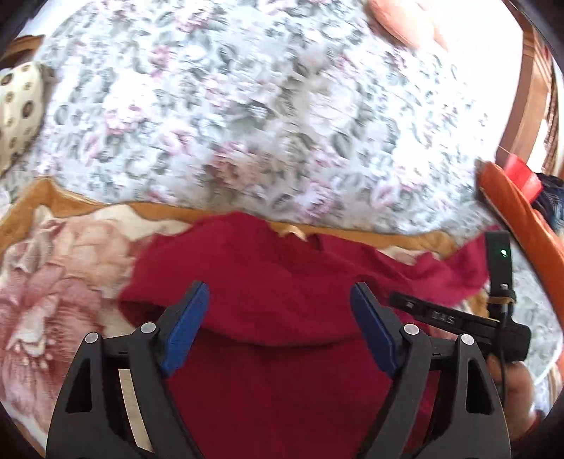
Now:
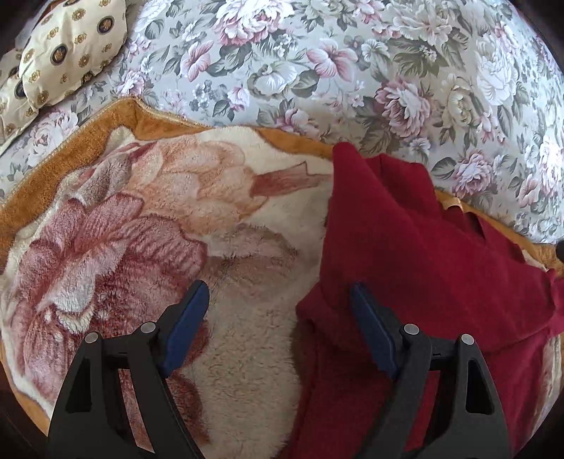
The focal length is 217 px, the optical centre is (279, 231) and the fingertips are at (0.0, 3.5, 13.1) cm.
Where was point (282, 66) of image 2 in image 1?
[145, 152]
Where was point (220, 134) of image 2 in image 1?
[108, 212]
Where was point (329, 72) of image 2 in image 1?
[177, 151]
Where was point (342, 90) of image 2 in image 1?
[186, 164]
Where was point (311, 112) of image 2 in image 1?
[168, 185]
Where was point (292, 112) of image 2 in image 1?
[155, 187]
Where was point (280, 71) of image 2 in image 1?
[144, 155]
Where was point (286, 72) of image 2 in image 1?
[148, 156]
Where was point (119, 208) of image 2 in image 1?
[50, 273]
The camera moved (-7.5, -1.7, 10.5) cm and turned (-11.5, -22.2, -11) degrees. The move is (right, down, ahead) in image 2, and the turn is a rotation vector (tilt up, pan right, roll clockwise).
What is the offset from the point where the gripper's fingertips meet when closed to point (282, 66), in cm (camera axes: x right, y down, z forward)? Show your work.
Same point in image 1: (145, 152)
Lens distortion: too large to triangulate
Depth by eye ~ 22.7 cm
Right of the camera ~ 0.5 cm
Down from the camera ~ -21.7 cm
From the fingertips = (right, down, depth) - fingertips = (0.5, -21.7, 22.7) - (0.0, 3.5, 13.1) = (0.5, -25.2, 9.6) cm
Between the fingers? no
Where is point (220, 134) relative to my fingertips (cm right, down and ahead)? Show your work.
Same point in image 1: (108, 212)
Lens distortion: too large to triangulate
Depth by eye ~ 24.0 cm
Right of the camera ~ -7.1 cm
Down from the camera ~ -11.8 cm
From the fingertips = (right, down, depth) - fingertips = (-7.1, -11.8, 24.0) - (0.0, 3.5, 13.1) = (-7.1, -15.3, 10.9) cm
Between the fingers? no
